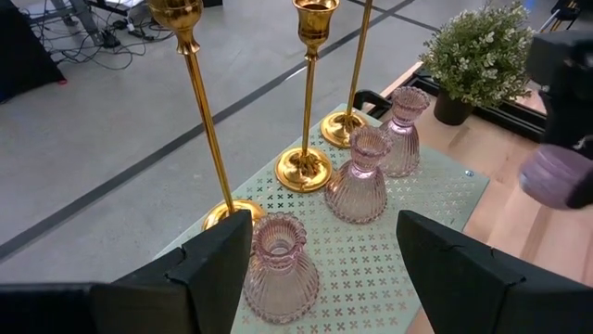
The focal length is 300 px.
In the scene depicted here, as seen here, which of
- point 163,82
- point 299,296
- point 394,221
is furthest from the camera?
point 163,82

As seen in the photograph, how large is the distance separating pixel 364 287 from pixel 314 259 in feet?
0.17

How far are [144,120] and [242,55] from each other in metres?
0.93

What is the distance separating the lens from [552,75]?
8.91 inches

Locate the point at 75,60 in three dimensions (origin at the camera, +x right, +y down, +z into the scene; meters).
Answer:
(-1.671, -0.816, 2.219)

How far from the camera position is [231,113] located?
189.0cm

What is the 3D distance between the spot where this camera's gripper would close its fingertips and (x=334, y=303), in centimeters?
18.3

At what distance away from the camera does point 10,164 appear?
5.259 feet

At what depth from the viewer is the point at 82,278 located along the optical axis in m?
1.21

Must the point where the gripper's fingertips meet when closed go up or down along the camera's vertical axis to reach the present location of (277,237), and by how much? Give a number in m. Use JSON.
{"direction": "down", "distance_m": 0.029}

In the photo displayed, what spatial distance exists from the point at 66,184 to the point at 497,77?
1.85 meters

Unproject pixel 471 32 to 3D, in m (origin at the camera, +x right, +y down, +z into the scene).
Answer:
(0.278, -0.223, 0.480)

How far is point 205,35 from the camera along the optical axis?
2.53 m

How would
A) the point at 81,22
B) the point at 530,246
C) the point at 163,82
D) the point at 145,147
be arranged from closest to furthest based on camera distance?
1. the point at 530,246
2. the point at 145,147
3. the point at 163,82
4. the point at 81,22

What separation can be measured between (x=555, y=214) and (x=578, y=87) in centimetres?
30.5

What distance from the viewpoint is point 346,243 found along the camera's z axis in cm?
30.0

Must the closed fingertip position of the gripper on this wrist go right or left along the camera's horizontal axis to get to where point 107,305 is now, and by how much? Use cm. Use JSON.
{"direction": "left", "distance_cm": 3.4}

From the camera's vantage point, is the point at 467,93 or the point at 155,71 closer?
the point at 467,93

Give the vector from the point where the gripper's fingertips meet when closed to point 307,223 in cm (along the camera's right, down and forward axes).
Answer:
(-0.2, 3.6, 20.5)

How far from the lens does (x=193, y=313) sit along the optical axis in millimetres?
62

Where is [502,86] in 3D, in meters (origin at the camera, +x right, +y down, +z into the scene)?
(0.319, -0.130, 0.465)

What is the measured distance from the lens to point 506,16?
0.46 meters

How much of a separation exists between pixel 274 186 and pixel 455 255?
27.7 centimetres

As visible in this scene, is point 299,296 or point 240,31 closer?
point 299,296

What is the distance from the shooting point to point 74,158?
163.8cm

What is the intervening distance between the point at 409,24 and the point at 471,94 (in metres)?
2.61
